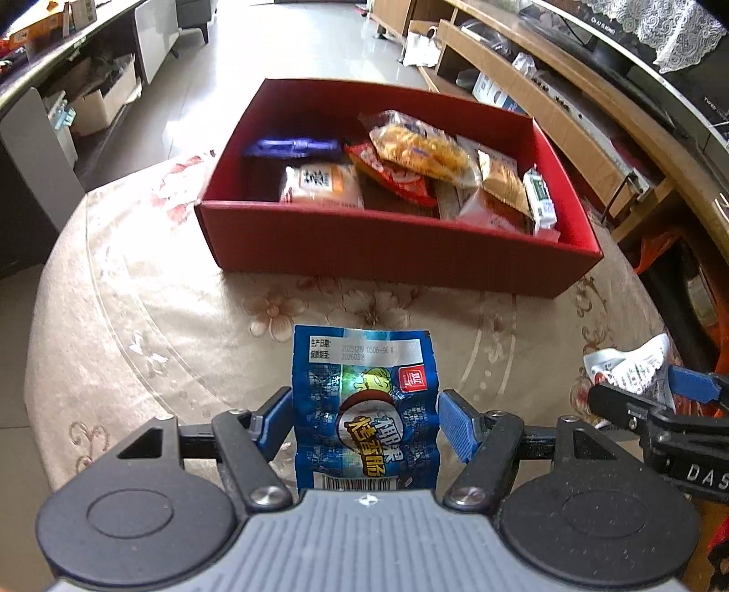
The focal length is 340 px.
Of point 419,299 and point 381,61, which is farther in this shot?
point 381,61

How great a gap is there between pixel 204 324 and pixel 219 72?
1.17 meters

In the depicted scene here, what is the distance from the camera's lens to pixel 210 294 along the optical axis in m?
0.22

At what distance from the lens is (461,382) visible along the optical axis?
0.727 ft

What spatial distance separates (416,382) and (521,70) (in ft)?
2.12

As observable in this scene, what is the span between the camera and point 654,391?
14.5cm

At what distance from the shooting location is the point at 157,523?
0.04m

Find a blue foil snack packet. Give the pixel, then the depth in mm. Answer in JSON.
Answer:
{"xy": [365, 405], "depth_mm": 139}

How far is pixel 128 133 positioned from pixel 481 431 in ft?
3.51

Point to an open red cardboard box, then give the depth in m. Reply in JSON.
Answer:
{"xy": [387, 241], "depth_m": 0.201}

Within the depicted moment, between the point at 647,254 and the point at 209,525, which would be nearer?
the point at 209,525

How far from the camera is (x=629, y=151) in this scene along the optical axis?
0.36m

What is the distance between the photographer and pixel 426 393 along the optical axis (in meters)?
0.14

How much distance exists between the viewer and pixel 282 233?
7.57 inches

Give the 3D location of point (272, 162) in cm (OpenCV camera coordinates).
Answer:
(-7.4, -12.1, 23.8)

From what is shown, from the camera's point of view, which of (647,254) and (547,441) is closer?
(547,441)

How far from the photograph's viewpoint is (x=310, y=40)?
1.10 meters

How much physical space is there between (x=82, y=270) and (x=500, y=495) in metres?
0.32

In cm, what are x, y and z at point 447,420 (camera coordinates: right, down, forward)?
(3.2, 4.1, 12.8)
